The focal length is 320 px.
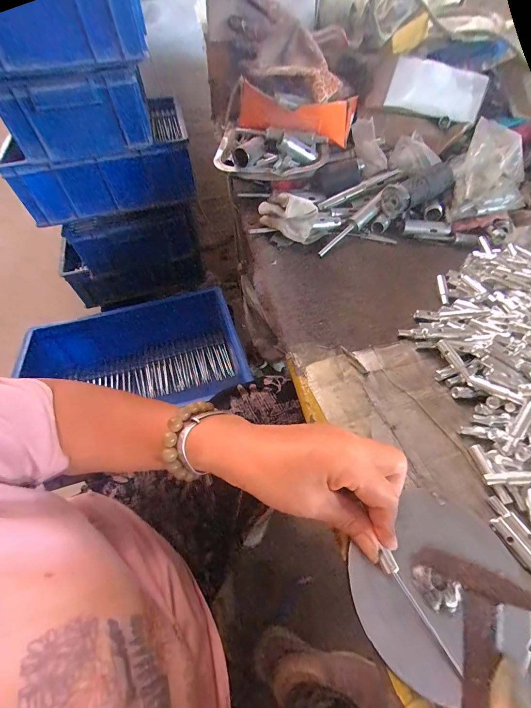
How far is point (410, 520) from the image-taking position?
257 millimetres

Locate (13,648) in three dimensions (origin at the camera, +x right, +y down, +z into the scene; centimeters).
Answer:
(-13.9, 16.3, 17.5)

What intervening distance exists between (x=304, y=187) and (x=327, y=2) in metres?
0.329

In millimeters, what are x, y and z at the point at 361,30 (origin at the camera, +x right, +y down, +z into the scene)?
(168, -565, 553)

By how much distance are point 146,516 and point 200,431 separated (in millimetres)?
223

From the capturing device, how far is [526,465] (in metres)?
0.277

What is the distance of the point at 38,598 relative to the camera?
19.7 centimetres

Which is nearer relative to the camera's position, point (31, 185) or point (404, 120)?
point (404, 120)

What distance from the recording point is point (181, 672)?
264 mm

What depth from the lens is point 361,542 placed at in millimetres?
236

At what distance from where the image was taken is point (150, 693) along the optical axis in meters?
0.221

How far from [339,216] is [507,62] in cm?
36.7

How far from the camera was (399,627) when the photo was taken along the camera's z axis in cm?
22.3

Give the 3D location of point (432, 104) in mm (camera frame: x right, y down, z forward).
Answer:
(287, -429, 545)

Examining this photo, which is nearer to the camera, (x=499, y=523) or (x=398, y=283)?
(x=499, y=523)

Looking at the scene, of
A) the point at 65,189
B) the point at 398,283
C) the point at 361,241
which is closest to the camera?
the point at 398,283

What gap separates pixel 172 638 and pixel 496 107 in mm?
862

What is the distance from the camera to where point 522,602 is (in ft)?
0.550

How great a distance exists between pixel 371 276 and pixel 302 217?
0.129 metres

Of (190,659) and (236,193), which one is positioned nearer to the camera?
(190,659)

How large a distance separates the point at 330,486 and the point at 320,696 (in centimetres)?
50.0

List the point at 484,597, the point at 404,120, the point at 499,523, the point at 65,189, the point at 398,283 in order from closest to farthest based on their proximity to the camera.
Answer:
the point at 484,597 < the point at 499,523 < the point at 398,283 < the point at 404,120 < the point at 65,189

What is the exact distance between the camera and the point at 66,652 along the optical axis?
0.191 m
